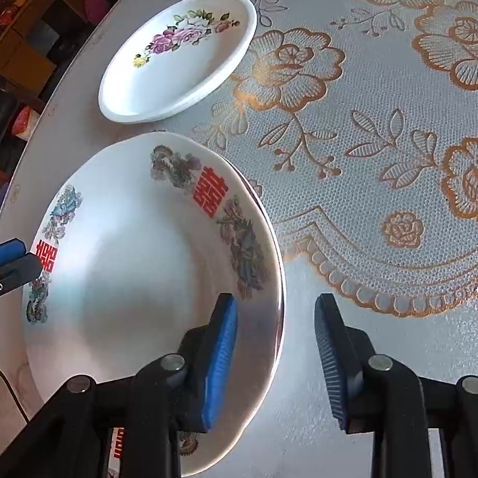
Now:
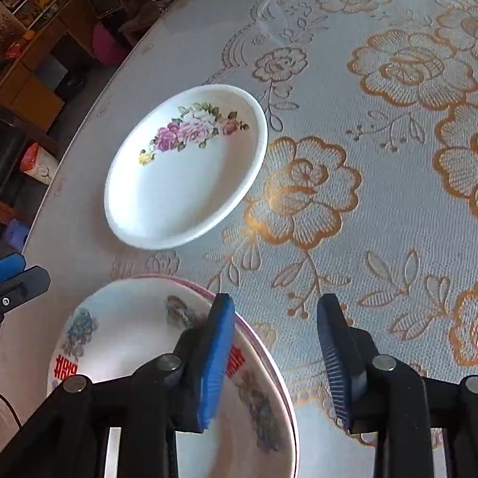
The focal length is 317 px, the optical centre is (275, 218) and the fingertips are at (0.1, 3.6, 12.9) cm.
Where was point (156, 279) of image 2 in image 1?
[143, 134]
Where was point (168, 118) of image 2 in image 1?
[163, 25]
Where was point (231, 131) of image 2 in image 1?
[223, 29]
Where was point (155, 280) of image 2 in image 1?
[142, 136]
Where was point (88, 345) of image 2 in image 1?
[70, 223]
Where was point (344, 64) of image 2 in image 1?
out of view
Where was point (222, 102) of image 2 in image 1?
[215, 5]
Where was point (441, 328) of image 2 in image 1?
[432, 178]
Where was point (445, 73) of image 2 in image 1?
out of view
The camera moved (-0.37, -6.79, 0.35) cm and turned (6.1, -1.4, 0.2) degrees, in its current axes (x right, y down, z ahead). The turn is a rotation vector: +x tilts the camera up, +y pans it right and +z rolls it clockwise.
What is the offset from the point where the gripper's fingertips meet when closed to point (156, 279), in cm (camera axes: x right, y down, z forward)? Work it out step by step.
Match in image 1: (143, 134)
Lens distortion: too large to triangulate
Estimated depth: about 17.9 cm
Right of the camera: about -7.1 cm
Down from the camera: about 3.6 cm
Offset = (right, down, depth) - fingertips = (-7.1, 3.6, 17.9) - (0.1, 3.6, 12.9) = (-7.2, 0.0, 5.0) cm
Between the fingers? no
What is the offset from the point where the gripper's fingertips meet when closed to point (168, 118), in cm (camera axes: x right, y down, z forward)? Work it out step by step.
Match in image 1: (163, 25)
Lens distortion: too large to triangulate
Estimated depth: about 27.9 cm
Right of the camera: about -10.2 cm
Down from the camera: about -9.6 cm
Offset = (right, down, depth) - fingertips = (-10.2, -9.6, 27.9) - (0.1, 3.6, 12.9) = (-10.3, -13.2, 15.0) cm
Between the fingers? no
